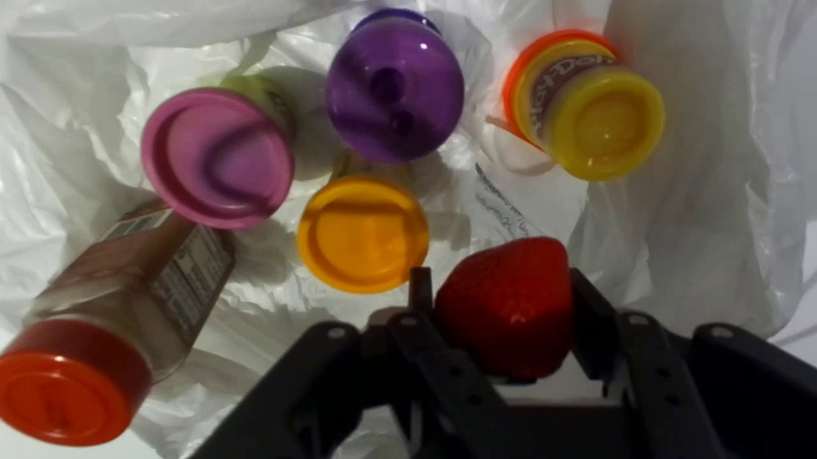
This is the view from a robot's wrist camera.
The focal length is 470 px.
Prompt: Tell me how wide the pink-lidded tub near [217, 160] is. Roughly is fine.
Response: 5 cm

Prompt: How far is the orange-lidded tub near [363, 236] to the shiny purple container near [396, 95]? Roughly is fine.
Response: 6 cm

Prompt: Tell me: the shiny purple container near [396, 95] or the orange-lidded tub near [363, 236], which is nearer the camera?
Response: The shiny purple container

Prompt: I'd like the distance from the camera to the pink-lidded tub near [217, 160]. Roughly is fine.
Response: 16 cm

